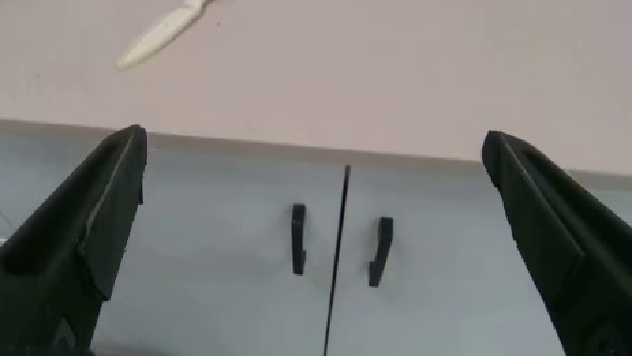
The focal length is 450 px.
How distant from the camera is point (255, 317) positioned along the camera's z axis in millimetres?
659

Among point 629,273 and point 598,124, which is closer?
point 629,273

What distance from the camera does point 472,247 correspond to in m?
0.445

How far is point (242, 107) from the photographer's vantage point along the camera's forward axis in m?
0.371

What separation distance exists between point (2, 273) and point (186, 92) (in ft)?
1.076

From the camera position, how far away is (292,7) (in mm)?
473

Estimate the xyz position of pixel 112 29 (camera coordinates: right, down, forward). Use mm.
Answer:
(-208, -152, 436)

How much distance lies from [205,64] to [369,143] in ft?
0.568

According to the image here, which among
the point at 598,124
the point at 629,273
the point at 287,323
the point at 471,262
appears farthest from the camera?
the point at 287,323

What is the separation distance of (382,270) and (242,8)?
0.315 meters

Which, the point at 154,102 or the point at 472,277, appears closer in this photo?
the point at 154,102

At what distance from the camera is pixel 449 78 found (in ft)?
1.319

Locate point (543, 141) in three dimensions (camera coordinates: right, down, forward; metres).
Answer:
(0.174, -0.029, 0.354)

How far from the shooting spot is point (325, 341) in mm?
721

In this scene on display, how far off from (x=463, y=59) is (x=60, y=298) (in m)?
0.411

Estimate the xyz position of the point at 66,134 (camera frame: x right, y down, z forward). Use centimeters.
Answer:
(-20.6, -3.6, 35.4)

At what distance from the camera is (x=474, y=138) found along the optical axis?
356mm

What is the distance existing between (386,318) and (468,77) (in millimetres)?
345

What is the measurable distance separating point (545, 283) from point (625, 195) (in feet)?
0.987

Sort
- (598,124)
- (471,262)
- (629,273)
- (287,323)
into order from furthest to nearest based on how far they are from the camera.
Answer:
(287,323) > (471,262) > (598,124) > (629,273)

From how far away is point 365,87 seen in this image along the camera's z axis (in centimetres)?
39.1

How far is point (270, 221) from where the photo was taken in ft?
1.466
